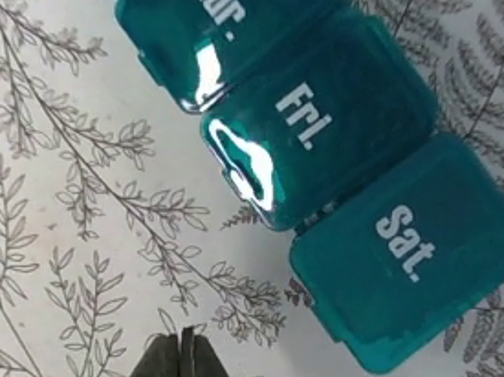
Operator: What does the teal pill box at pixel <330, 114> measure across?
Robot: 39 millimetres
